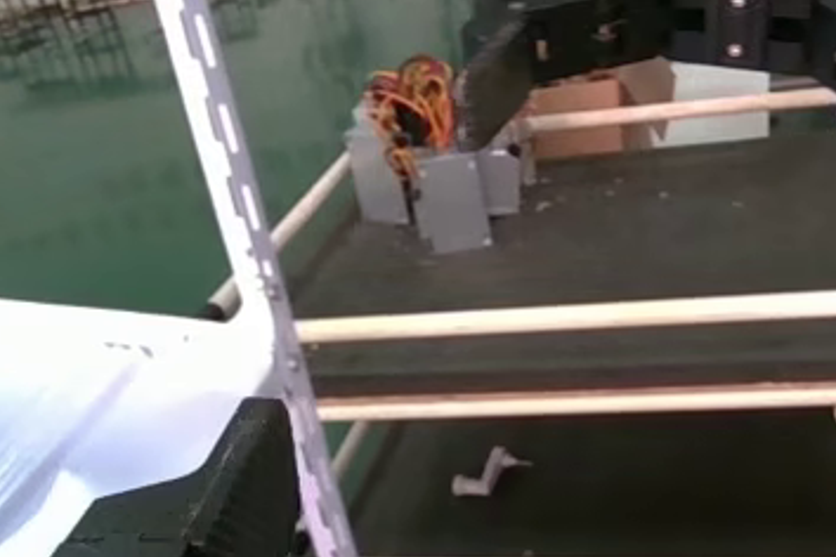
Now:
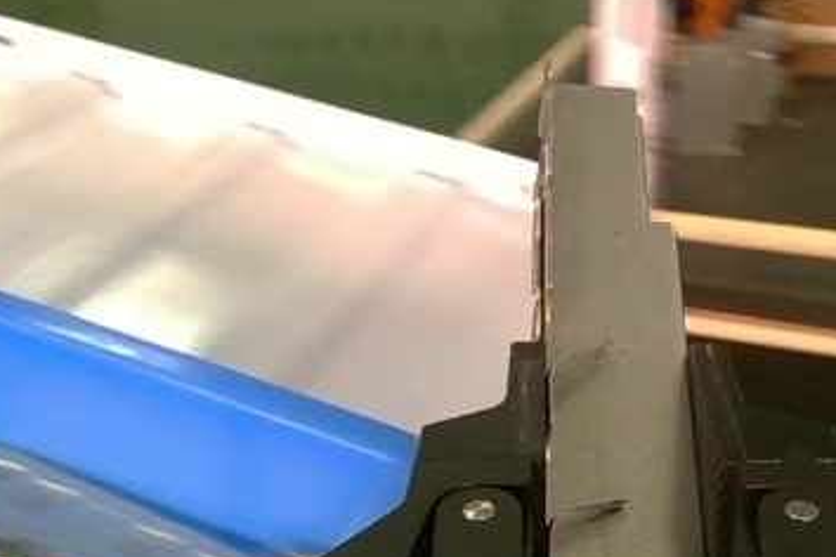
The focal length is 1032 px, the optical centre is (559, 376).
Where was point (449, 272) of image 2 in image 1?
[116, 430]
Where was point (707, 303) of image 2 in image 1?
[460, 388]
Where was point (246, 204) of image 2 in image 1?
out of view
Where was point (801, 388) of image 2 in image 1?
[601, 439]
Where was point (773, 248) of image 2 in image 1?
[506, 330]
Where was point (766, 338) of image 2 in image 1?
[512, 410]
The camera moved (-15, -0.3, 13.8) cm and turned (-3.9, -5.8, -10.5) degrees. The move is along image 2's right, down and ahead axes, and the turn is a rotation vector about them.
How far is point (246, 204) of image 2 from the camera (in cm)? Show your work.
Same point in image 1: out of view, so can't triangulate
Estimated depth ≈ 53.7 cm
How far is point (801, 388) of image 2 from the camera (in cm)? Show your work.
Same point in image 1: (601, 439)
Lens distortion: small
With the camera's turn undone = (601, 439) rotated by (3.9, 5.8, 10.5) degrees = (700, 385)
Parallax in x = 700 − 801 = -101 px
Pixels from centre = 700 − 559 = 141 px
Depth = (focal length × move right − pixels from centre × move ahead) / parallax = (1032 × (-15) − 141 × 13.8) / (-101) = (-15480 − 1945.8) / (-101) = -17425.8 / (-101) = 172.5 cm
